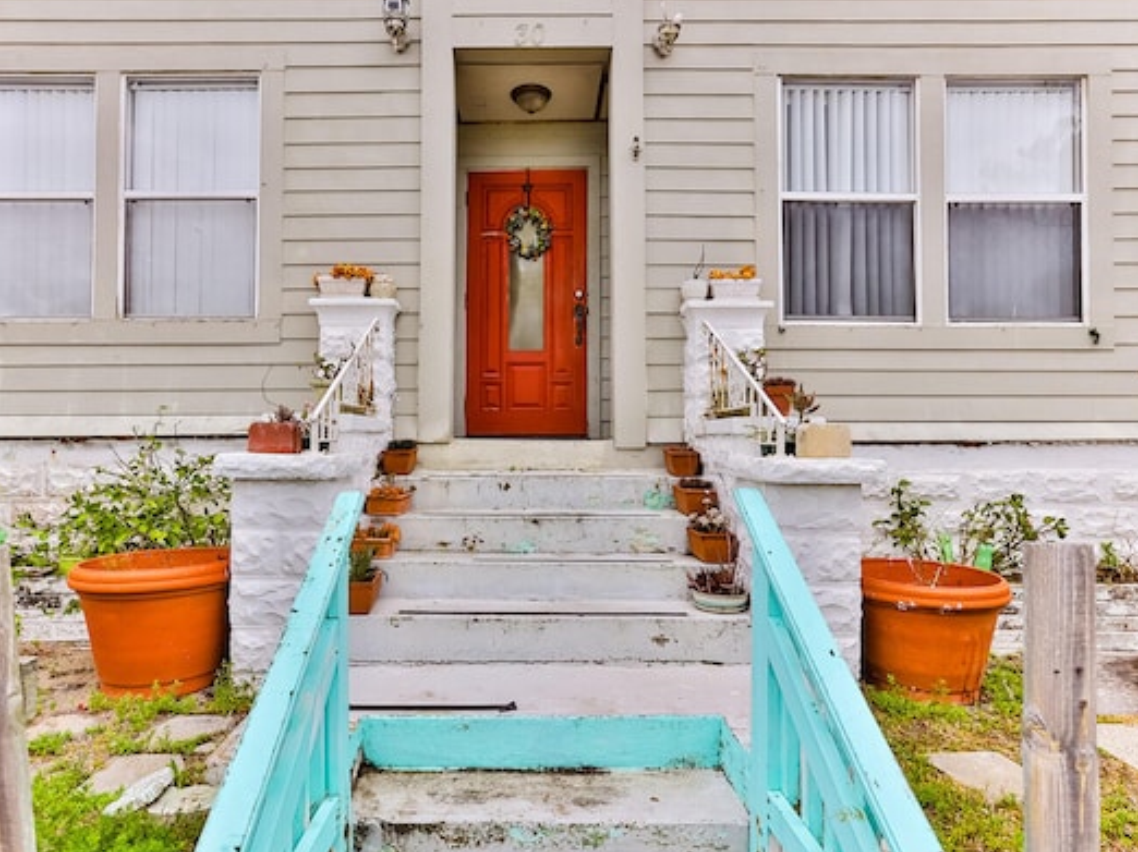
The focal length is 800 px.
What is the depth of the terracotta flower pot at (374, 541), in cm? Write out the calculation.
Edges: (353, 540), (400, 540)
Real span ~ 22.7 cm
Span in pixels = 400 - 353 = 47 px
Depth = focal length * real span / span in pixels = 800 * 22.7 / 47 = 386.4 cm
